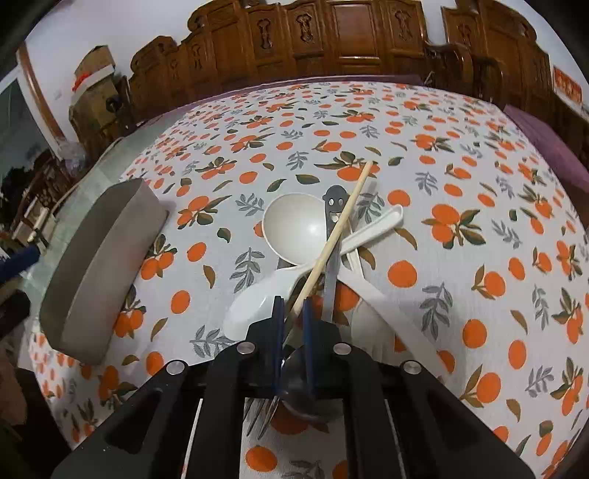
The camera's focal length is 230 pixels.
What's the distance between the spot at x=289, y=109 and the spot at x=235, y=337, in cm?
About 37 cm apart.
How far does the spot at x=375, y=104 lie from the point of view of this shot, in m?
Somewhere near 0.31 m.
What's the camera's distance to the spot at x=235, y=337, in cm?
That's 13 cm.
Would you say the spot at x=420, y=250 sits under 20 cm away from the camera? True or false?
true
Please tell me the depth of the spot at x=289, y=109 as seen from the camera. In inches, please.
Roughly 14 in.
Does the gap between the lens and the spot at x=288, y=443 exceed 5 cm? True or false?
true
